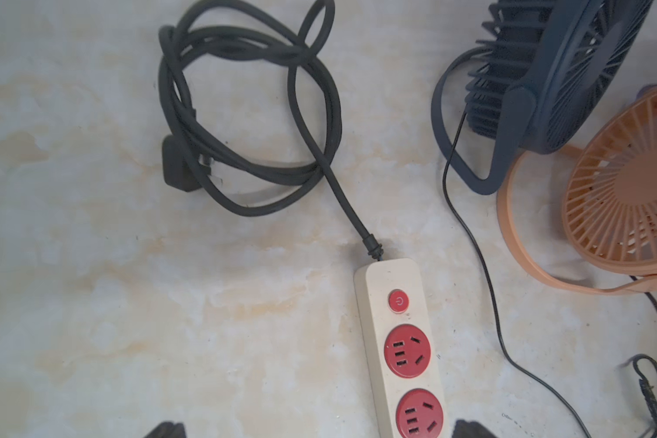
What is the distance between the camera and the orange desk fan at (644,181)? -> About 8.2 inches
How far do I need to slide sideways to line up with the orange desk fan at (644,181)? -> Right by 9.4 inches
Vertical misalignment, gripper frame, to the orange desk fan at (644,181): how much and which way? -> Up by 1.7 inches
